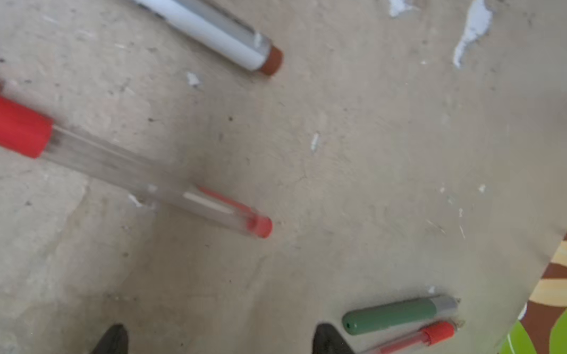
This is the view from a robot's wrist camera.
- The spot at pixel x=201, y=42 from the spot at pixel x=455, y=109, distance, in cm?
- 14.9 cm
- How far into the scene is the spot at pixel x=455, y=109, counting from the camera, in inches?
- 7.9 in
